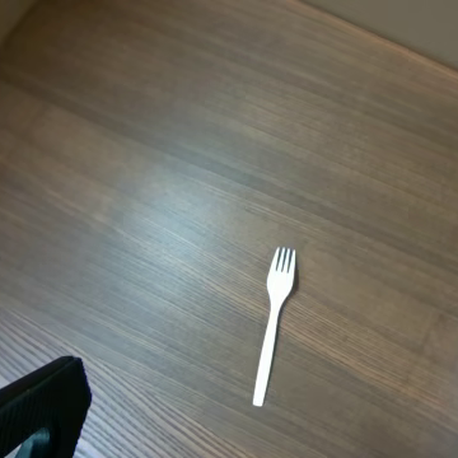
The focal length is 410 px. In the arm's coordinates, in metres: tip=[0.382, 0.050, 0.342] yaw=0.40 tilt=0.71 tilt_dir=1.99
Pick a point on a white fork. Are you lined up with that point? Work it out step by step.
White fork: at (281, 271)
Spot straight below the gripper: (289, 344)
Gap right in the picture ≈ -0.009 m
Gap up in the picture ≈ 0.077 m
Picture right, in the arm's axes = (cos(yaw), sin(yaw)) = (cos(0.40), sin(0.40)) = (0.921, 0.389)
Picture up, in the arm's axes = (-sin(yaw), cos(yaw)) = (-0.389, 0.921)
Move = gap right × picture right + gap up × picture up = -0.009 × (0.921, 0.389) + 0.077 × (-0.389, 0.921) = (-0.038, 0.067) m
Target = tip + move = (0.382, 0.050) + (-0.038, 0.067) = (0.344, 0.117) m
Length of the move = √((-0.038)² + 0.067²) = 0.077 m
Lined up (within 0.02 m)? 0.077 ≥ 0.02, so no
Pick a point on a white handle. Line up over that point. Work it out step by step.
White handle: at (267, 350)
Spot straight below the gripper: (289, 344)
Gap right in the picture ≈ -0.023 m
Gap up in the picture ≈ -0.005 m
Picture right, in the arm's axes = (cos(yaw), sin(yaw)) = (cos(0.40), sin(0.40)) = (0.921, 0.389)
Picture up, in the arm's axes = (-sin(yaw), cos(yaw)) = (-0.389, 0.921)
Move = gap right × picture right + gap up × picture up = -0.023 × (0.921, 0.389) + (-0.005) × (-0.389, 0.921) = (-0.019, -0.014) m
Target = tip + move = (0.382, 0.050) + (-0.019, -0.014) = (0.363, 0.036) m
Length of the move = √((-0.019)² + (-0.014)²) = 0.024 m
Lined up before the move (within 0.02 m)? 0.024 ≥ 0.02, so no
